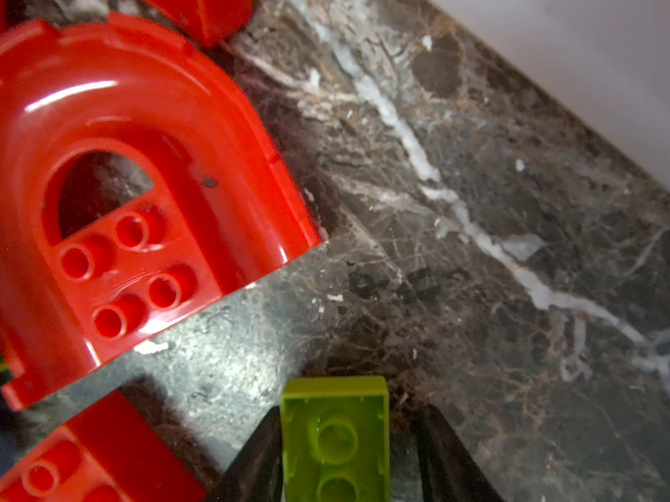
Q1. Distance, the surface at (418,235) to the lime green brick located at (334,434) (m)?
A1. The surface at (418,235) and the lime green brick located at (334,434) sit about 0.063 meters from each other.

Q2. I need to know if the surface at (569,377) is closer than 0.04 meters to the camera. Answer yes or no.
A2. No.

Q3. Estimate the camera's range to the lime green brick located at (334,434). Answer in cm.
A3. From where the picture was taken, the lime green brick located at (334,434) is about 8.2 centimeters away.

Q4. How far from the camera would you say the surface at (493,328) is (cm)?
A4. In camera coordinates, the surface at (493,328) has a depth of 9.1 centimeters.

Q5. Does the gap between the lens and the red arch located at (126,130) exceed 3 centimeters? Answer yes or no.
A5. Yes.

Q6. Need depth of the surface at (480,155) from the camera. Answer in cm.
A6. Relative to the camera, the surface at (480,155) sits at a depth of 8.8 centimeters.

